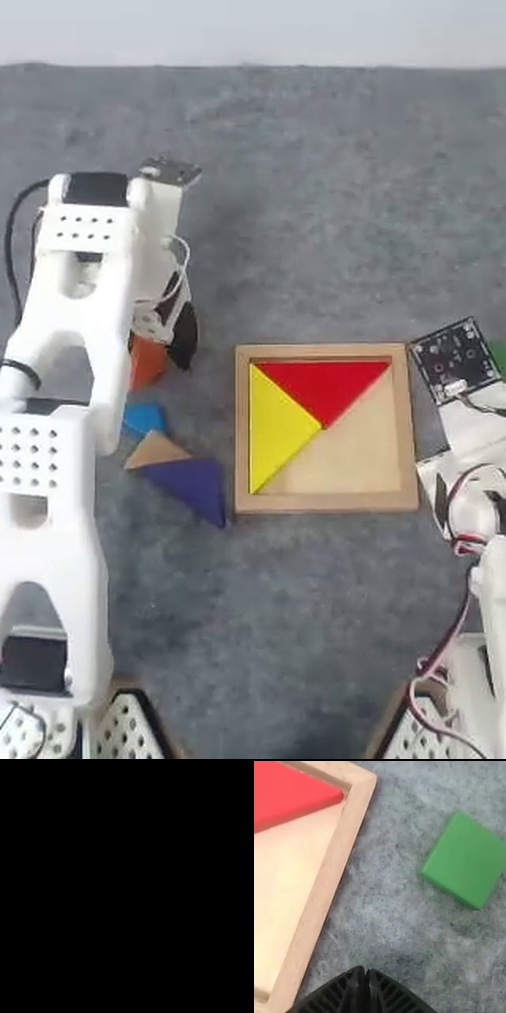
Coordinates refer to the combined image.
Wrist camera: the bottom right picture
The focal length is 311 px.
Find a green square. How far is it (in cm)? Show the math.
Position in the image: (465, 860)
Endpoints: (447, 893), (486, 828)
Apparent span = sqrt((486 - 447)^2 + (893 - 828)^2) = 76 px
Actual span ≈ 3.8 cm
Distance = focal length * actual span / apparent span = 311 * 3.8 / 76 = 15.5 cm
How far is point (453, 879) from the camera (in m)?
0.151
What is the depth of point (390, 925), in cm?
15.1
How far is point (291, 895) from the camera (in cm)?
14.0
